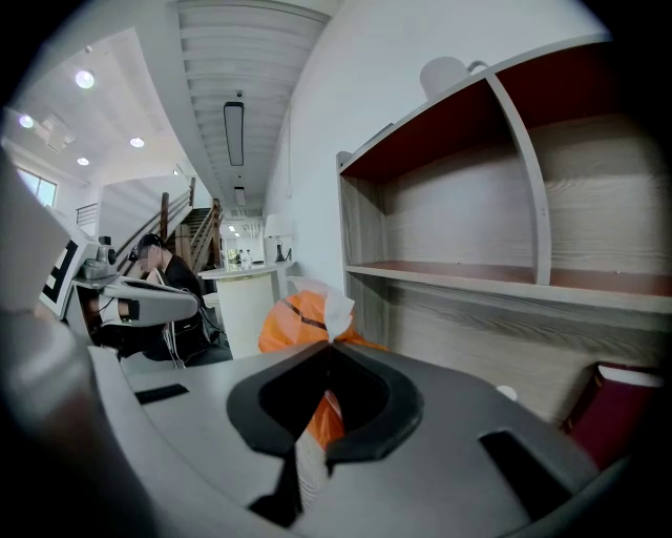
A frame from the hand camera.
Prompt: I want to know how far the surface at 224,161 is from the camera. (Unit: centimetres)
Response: 210.5

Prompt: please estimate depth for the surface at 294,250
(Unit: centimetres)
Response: 127.6

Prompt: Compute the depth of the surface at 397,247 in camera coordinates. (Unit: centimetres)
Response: 36.6

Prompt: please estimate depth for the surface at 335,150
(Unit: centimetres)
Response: 54.8

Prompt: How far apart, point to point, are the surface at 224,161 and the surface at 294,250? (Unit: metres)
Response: 2.430

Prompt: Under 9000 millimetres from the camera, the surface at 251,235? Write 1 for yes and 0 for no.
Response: 1

